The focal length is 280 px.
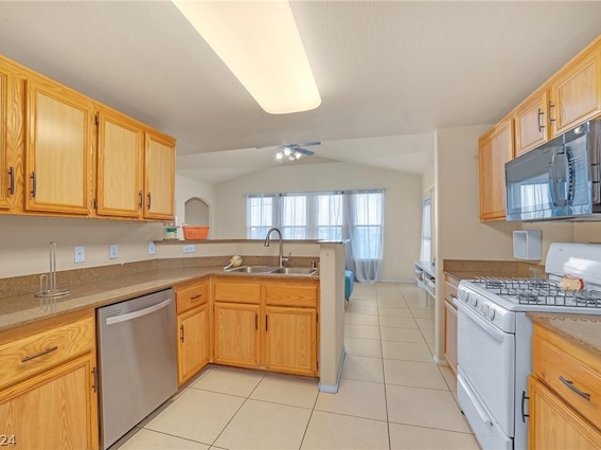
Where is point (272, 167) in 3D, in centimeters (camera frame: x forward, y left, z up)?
(730, 75, 152)

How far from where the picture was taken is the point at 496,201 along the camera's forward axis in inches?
89.7

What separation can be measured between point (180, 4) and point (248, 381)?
99.9 inches

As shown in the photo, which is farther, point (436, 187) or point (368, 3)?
point (436, 187)

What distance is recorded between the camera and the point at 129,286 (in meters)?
1.86

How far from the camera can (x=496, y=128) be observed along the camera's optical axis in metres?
2.29

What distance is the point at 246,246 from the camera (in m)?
2.91

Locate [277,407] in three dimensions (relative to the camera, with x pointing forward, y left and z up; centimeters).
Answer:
(197, 17, -131)

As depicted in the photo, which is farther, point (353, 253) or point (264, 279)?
point (353, 253)

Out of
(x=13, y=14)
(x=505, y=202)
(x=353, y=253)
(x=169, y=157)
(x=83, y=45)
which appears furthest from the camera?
(x=353, y=253)

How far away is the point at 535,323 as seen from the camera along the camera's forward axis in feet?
4.25

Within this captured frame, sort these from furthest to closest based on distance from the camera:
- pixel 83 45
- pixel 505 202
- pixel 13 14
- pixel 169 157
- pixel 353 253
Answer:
pixel 353 253 > pixel 169 157 > pixel 505 202 > pixel 83 45 > pixel 13 14

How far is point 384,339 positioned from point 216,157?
4590 mm

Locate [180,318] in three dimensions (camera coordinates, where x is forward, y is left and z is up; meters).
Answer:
(2.10, 0.93, -0.72)

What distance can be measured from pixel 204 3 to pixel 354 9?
2.22ft

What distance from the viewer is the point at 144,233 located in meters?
2.59

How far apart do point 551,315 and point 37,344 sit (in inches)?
92.2

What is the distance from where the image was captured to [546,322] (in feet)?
3.99

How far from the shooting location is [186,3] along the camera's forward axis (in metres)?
1.20

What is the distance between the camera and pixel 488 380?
154 cm

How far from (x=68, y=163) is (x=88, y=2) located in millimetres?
923

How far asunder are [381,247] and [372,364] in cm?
421
